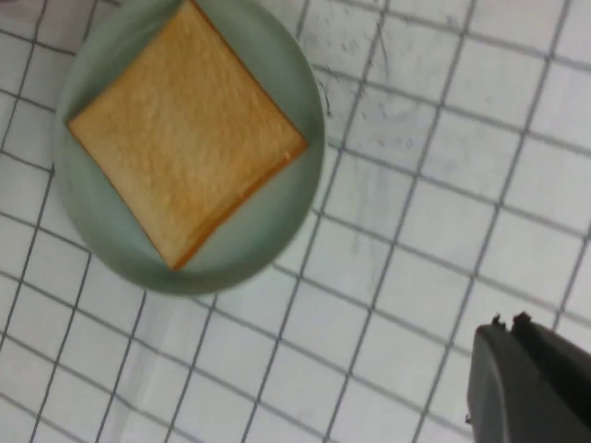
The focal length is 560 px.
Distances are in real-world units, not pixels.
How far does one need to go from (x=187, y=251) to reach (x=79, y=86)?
133mm

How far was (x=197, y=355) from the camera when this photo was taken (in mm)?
367

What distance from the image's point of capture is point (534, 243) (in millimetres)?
312

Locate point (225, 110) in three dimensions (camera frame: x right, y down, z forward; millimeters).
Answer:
(-41, -65, 327)

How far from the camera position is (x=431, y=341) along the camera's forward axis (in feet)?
1.069

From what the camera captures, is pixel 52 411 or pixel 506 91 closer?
pixel 506 91

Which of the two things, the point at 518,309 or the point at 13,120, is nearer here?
the point at 518,309

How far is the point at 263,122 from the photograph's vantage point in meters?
0.326

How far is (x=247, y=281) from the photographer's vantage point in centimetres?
33.8

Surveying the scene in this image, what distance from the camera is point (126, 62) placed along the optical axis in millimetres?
360

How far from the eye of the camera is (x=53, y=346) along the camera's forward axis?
399 millimetres

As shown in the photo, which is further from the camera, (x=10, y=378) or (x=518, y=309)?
(x=10, y=378)

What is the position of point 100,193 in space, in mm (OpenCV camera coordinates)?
(-132, -19, 376)

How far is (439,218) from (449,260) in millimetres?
25

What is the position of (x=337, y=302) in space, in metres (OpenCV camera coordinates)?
(0.026, 0.050, 0.342)

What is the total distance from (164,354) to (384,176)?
187 millimetres

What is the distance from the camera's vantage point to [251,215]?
0.354 m

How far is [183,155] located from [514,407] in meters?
0.282

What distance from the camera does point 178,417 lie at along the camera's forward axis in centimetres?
37.0

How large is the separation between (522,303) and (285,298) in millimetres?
138

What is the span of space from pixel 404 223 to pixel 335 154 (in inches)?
2.33
